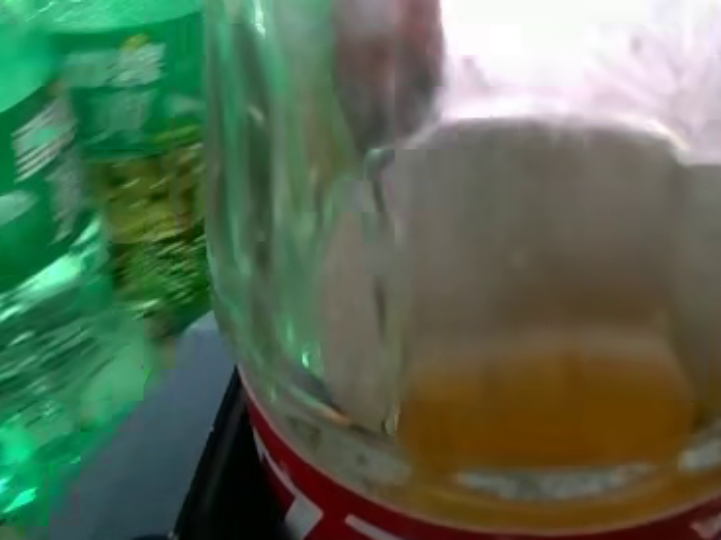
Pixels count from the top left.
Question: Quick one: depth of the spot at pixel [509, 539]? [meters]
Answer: 0.056

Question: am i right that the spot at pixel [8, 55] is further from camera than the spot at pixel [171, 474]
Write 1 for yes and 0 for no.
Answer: 1

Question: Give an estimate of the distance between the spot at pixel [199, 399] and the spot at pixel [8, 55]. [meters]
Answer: 0.098

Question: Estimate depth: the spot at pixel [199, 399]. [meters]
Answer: 0.071

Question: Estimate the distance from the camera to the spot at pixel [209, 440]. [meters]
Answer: 0.066

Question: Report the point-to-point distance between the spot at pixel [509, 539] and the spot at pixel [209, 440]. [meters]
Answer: 0.026

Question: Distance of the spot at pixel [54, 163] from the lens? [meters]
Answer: 0.149

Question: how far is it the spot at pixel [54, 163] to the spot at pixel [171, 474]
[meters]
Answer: 0.101

